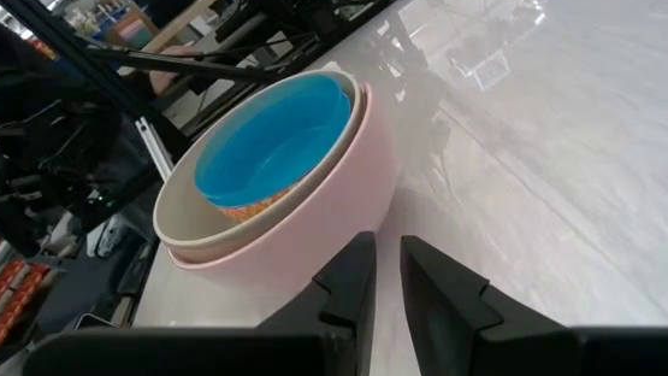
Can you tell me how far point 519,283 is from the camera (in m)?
0.186

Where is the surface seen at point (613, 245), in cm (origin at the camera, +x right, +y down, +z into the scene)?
(12.8, 2.6, 17.2)

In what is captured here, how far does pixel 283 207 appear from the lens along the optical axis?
0.207 metres

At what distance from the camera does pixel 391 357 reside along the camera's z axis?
203 mm

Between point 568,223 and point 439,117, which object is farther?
point 439,117

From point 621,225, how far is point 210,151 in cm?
28.4

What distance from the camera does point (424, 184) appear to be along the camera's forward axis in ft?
0.899

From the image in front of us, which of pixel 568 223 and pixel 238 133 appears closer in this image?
pixel 568 223

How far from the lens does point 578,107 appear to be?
0.238m

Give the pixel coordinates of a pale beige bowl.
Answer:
(181,223)

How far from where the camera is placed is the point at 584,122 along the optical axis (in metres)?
0.227

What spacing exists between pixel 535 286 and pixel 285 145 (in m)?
0.224

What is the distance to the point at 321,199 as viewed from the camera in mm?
208

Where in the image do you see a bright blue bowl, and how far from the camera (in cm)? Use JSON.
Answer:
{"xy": [271, 145], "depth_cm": 34.1}

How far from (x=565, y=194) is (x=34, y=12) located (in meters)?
0.730

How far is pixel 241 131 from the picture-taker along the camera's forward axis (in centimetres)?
33.5

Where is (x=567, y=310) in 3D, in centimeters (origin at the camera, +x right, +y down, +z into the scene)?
(10.2, 5.3, 16.6)

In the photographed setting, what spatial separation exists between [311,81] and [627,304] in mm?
239
